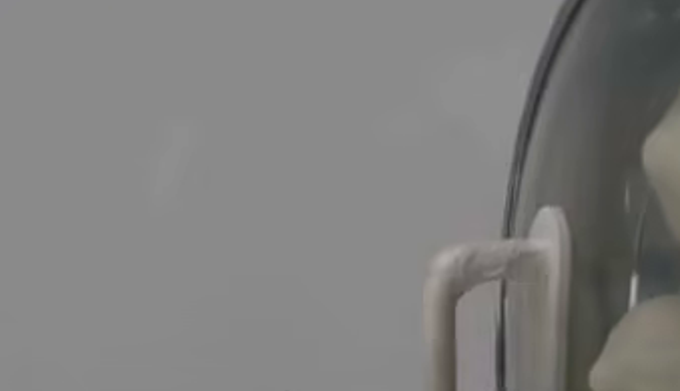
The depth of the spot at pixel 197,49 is 52.6cm.
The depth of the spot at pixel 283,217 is 50.5cm.
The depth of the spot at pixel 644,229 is 30.4cm.
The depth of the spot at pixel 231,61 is 52.7cm.
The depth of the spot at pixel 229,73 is 52.4cm.
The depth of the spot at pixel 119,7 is 52.4cm.
